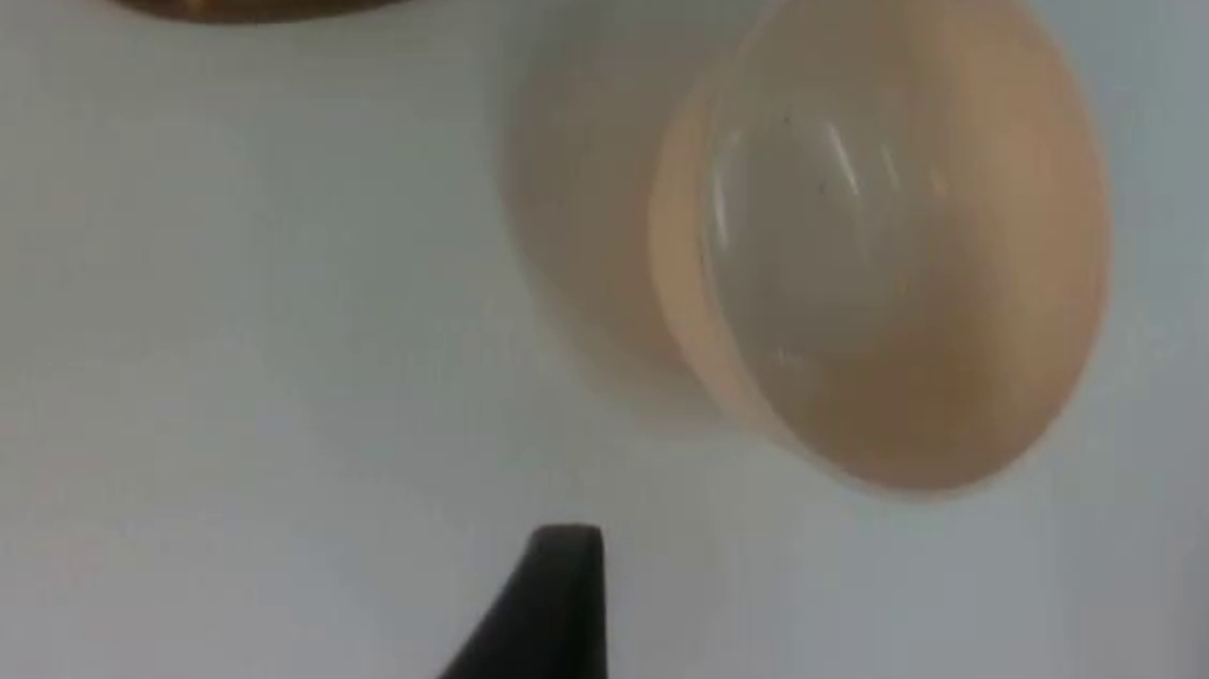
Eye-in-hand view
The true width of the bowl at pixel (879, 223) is 13.7 centimeters.
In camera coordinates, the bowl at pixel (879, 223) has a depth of 41.5 centimeters.
